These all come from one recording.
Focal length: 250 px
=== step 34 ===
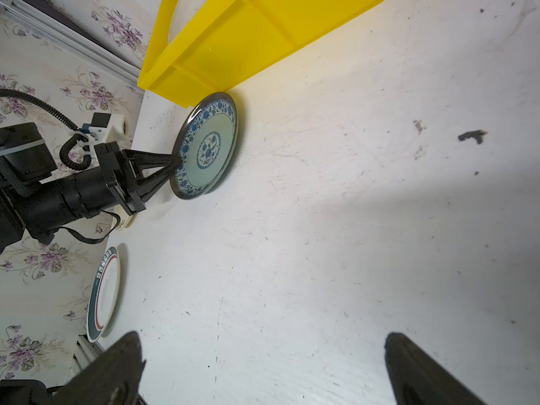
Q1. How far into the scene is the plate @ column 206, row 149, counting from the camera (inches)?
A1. 14.5 inches.

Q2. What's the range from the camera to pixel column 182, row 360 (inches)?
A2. 11.5 inches.

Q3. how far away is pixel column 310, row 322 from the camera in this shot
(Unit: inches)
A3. 7.5 inches.

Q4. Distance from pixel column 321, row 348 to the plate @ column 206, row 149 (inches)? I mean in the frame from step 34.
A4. 11.2 inches.

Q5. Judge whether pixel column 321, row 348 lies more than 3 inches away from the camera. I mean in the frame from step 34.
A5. Yep.

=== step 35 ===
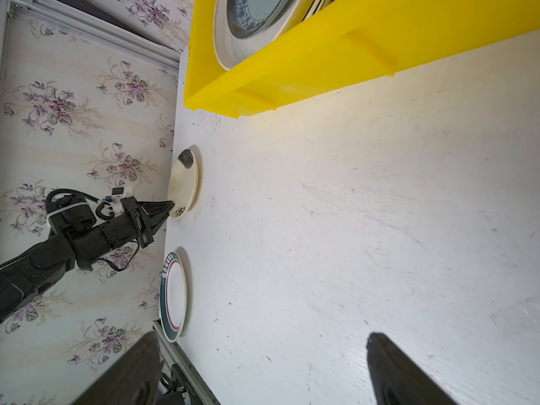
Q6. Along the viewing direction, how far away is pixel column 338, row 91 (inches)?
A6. 10.1 inches.

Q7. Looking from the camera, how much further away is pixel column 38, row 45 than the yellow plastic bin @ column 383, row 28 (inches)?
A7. 17.2 inches.

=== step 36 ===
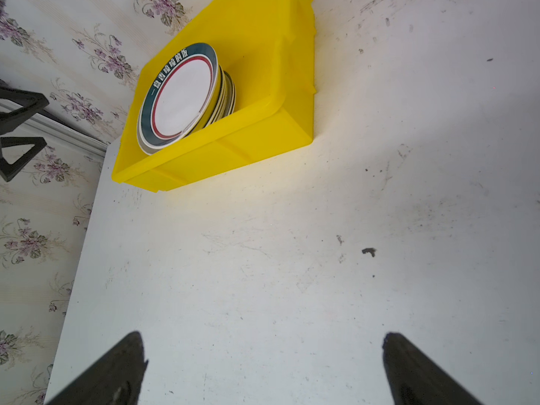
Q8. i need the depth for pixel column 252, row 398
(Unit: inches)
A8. 10.5 inches.

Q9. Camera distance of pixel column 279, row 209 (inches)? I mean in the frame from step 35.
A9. 12.5 inches.

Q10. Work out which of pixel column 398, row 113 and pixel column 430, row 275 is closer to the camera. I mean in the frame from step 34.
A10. Pixel column 430, row 275.

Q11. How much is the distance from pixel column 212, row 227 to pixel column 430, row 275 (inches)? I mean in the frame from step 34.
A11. 9.3 inches.

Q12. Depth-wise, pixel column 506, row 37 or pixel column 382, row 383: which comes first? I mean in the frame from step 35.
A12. Pixel column 382, row 383.

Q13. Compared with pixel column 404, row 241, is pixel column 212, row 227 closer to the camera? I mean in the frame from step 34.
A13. Nope.

